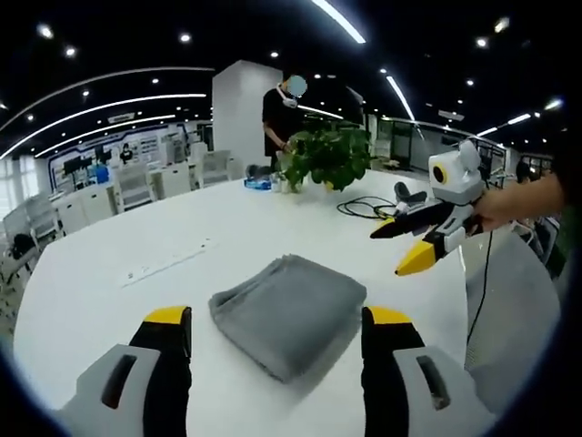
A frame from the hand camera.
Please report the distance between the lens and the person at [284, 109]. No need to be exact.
1.5 m
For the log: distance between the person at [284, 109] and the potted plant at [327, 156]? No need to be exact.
1.1 m
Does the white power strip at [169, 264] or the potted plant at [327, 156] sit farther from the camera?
the potted plant
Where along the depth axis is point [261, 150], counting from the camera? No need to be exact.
3.0 m
